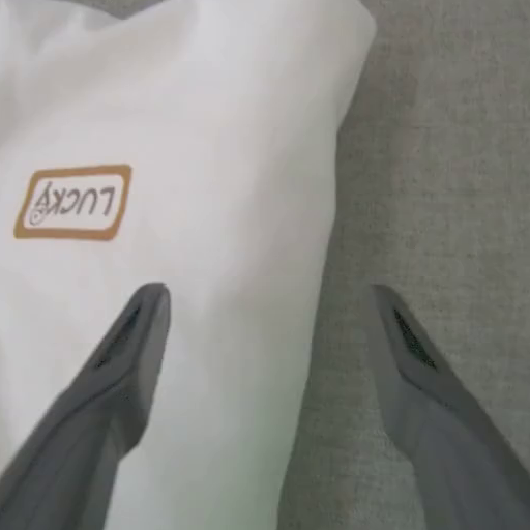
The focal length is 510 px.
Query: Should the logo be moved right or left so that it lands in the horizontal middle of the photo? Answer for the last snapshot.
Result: Right.
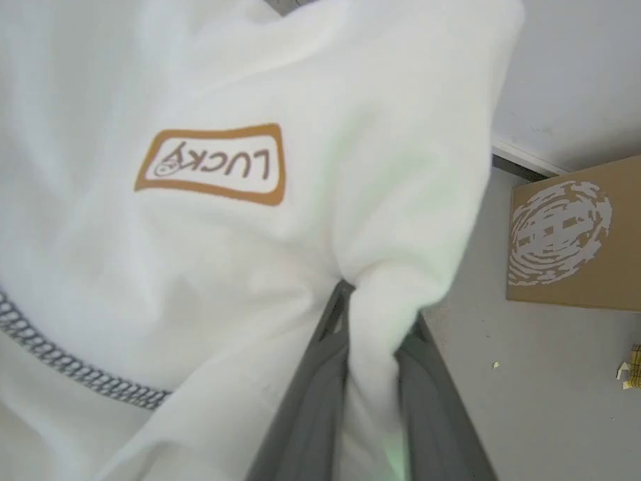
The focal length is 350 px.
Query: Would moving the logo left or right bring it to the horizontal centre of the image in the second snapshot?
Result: Left.
